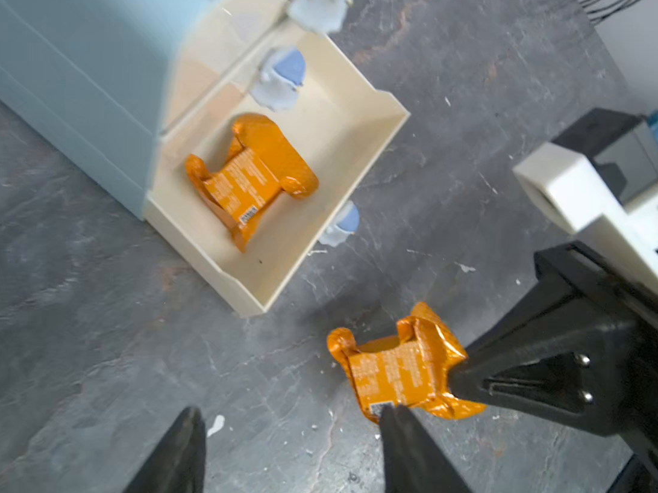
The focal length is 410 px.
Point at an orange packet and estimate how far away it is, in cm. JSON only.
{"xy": [399, 367], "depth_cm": 22.1}
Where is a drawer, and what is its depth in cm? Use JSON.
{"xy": [343, 121], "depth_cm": 32.0}
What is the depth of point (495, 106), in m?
0.411
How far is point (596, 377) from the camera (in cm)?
19.6
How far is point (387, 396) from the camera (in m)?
0.224
